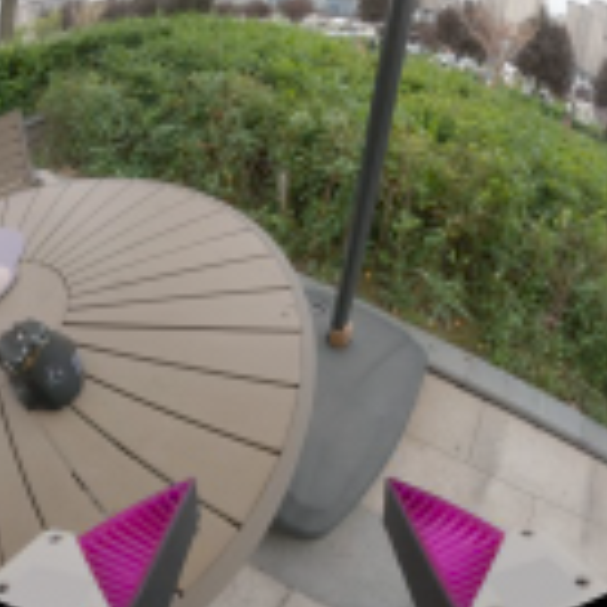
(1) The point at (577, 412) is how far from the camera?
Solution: The camera is 143.1 cm from the point at (577, 412).
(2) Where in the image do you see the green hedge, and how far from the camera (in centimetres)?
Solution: (466, 198), 139.1 cm
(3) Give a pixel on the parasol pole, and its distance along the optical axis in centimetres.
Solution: (381, 109), 75.3 cm
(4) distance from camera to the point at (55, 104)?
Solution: It's about 223.0 cm away.
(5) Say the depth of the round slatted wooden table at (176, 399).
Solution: Somewhere near 34.0 cm.
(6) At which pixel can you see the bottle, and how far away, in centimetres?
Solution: I can't find the bottle in this picture.
